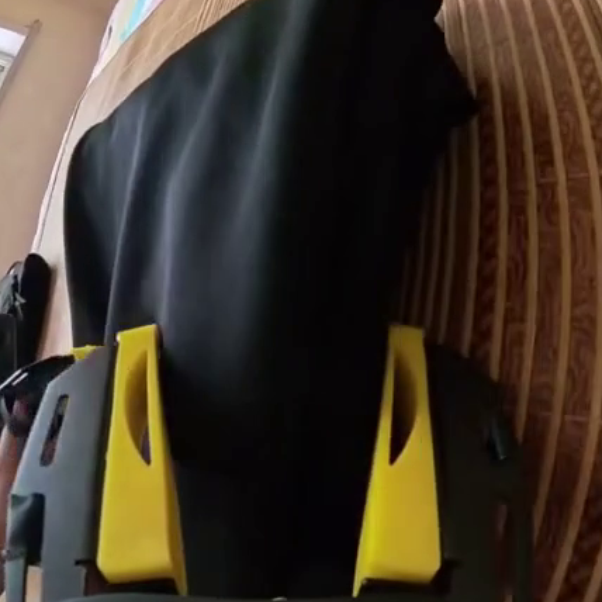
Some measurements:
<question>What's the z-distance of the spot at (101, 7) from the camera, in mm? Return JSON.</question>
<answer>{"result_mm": 1420}</answer>
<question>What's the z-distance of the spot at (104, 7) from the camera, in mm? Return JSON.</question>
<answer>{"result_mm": 1423}</answer>
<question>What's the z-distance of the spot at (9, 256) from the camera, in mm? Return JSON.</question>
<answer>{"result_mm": 1266}</answer>
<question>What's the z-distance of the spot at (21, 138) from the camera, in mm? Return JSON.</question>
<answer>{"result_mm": 1276}</answer>
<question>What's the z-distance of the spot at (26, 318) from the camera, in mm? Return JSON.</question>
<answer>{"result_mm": 640}</answer>
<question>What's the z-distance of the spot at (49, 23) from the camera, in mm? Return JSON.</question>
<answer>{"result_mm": 1294}</answer>
